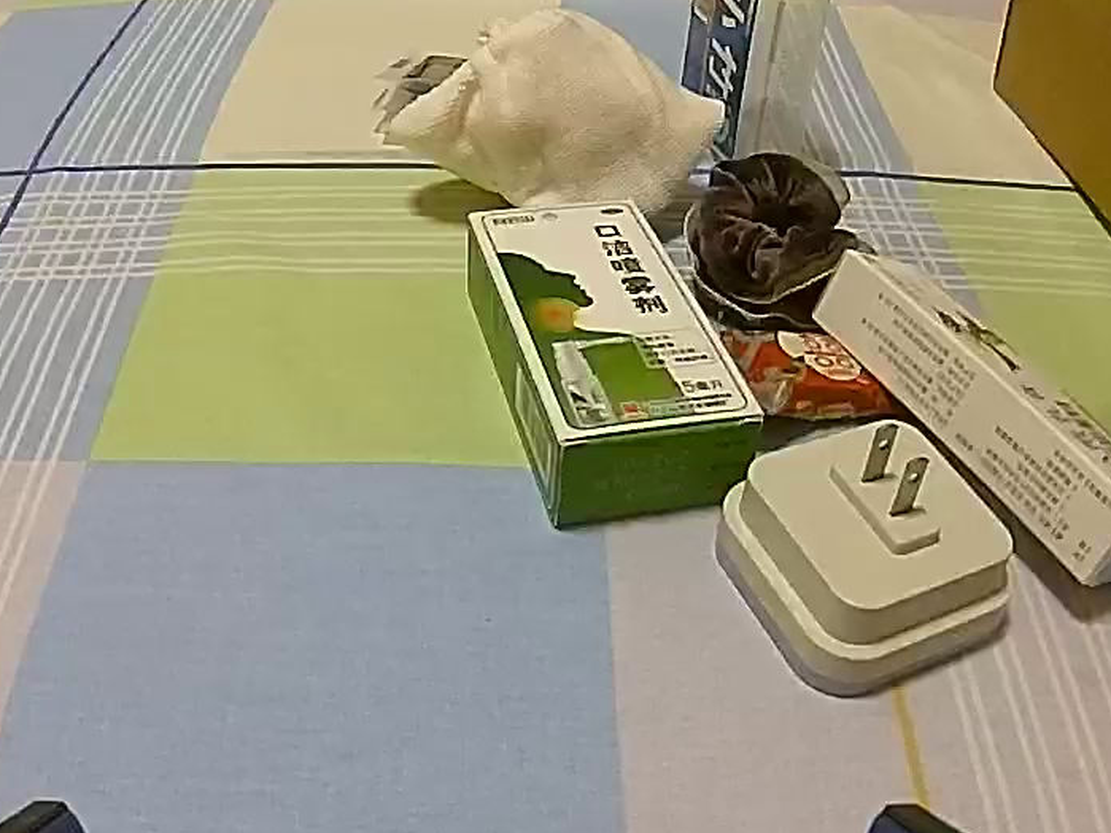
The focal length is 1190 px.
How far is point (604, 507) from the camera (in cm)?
31.8
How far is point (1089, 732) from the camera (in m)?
0.272
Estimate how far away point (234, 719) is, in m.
0.279
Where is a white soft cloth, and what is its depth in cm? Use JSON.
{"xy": [558, 115], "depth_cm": 39.0}
